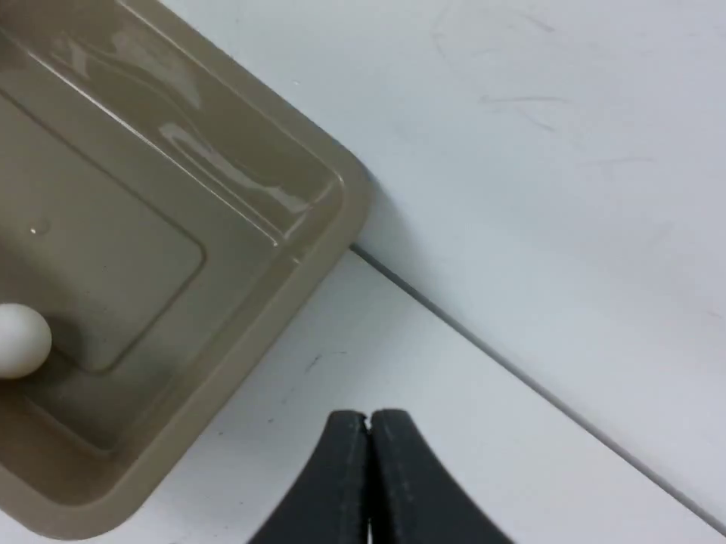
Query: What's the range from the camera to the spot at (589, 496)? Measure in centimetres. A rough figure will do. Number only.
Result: 11
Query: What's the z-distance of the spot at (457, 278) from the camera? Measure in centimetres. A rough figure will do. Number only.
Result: 39
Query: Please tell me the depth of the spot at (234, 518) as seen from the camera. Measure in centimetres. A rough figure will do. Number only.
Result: 37
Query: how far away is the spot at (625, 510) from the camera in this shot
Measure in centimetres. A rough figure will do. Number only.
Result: 9
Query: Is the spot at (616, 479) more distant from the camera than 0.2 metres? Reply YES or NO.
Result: NO
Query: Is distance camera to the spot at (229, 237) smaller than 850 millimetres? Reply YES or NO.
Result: YES
